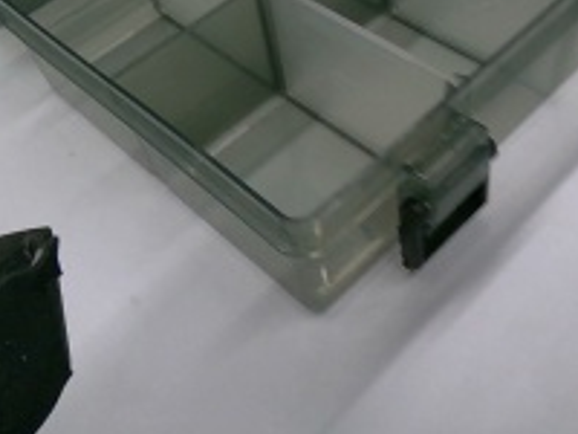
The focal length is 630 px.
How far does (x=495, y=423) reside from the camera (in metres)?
0.130

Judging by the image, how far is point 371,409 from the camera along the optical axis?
0.447 ft

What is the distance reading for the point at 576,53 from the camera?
17.3cm

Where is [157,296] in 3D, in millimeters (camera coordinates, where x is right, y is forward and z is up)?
(-33, 161, -20)

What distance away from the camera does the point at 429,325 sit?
0.477 feet

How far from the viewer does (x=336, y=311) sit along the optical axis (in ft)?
0.495

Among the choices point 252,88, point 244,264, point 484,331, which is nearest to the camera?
point 484,331

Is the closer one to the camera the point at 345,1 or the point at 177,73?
the point at 177,73

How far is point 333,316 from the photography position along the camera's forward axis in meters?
0.150

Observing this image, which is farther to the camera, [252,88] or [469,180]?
[252,88]

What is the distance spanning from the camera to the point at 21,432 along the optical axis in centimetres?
7.8

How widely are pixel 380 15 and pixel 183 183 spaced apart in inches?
3.63

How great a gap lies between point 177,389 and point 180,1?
0.412 ft

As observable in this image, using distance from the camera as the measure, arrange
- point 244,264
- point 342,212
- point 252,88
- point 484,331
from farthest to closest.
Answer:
point 252,88 → point 244,264 → point 484,331 → point 342,212

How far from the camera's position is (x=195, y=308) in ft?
0.518

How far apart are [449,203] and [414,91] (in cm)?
2.8

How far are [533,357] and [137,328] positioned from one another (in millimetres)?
95

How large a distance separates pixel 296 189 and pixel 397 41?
65 mm

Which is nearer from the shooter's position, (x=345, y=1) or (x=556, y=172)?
(x=556, y=172)

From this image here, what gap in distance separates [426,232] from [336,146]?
50mm

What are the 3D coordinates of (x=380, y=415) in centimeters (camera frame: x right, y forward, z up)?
(2.0, 13.5, -4.4)

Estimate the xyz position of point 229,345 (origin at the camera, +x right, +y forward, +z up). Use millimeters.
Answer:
(-14, 150, -31)

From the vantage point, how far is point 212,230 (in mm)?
171
